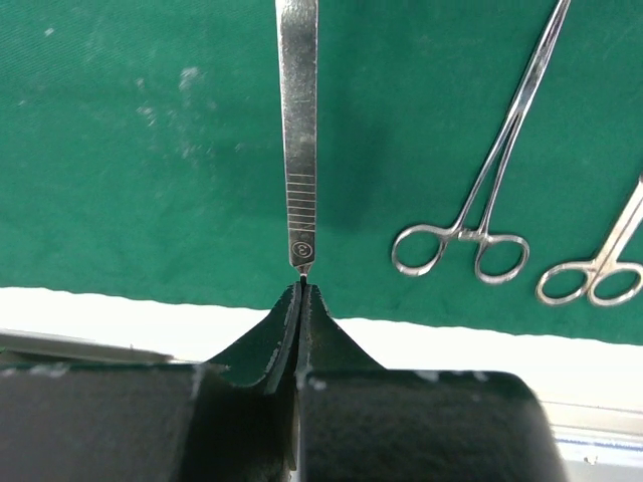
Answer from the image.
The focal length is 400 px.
Compute the depth of point x=449, y=355 in camera coordinates.
1: 137 millimeters
2: 79 millimeters
3: 237 millimeters
4: 45 millimeters
3
How far from the camera would you say point x=371, y=351 is?
1: 74 millimeters
2: 133 millimeters
3: 238 millimeters
4: 426 millimeters
3
Which is at less depth: point x=581, y=236 or point x=223, y=430?
1: point x=223, y=430
2: point x=581, y=236
1
Are the camera and point x=416, y=360 separated by more than 100 millimeters?
1: Yes
2: No
1
Checking: how far is point x=449, y=355 from point x=38, y=108?
1: 405 millimeters
2: 237 millimeters
2
